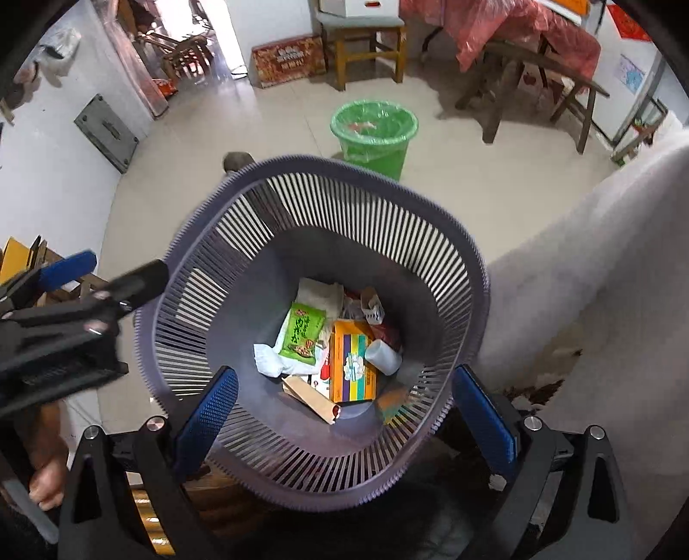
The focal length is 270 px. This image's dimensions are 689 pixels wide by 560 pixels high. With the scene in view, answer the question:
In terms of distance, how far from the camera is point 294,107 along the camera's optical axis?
1093mm

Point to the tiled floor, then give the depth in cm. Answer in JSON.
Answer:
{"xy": [181, 181], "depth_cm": 99.6}

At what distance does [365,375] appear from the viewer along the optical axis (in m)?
0.395

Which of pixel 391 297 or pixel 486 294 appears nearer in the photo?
pixel 486 294

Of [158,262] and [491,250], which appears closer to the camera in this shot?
[158,262]

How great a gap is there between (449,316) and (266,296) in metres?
0.251

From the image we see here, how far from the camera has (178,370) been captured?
7.85 inches

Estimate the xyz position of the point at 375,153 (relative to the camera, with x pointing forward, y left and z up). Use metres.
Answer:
(0.644, -0.078, 0.380)

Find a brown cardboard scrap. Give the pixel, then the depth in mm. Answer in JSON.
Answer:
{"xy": [312, 399], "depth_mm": 373}

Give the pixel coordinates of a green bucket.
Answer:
[373,134]

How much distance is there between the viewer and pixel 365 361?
0.398 meters

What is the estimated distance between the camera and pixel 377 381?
39.8 centimetres

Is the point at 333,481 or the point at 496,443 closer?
the point at 496,443

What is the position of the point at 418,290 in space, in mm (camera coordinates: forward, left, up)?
(293, -81, 4)

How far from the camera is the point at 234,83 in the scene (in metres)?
1.314

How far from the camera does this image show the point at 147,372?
16.0 cm

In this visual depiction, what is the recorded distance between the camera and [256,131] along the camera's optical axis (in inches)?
41.41

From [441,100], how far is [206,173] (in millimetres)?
1232

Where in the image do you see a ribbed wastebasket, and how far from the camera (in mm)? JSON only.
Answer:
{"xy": [310, 328], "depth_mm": 409}

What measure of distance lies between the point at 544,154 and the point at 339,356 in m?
1.382

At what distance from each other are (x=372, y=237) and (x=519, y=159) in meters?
1.125
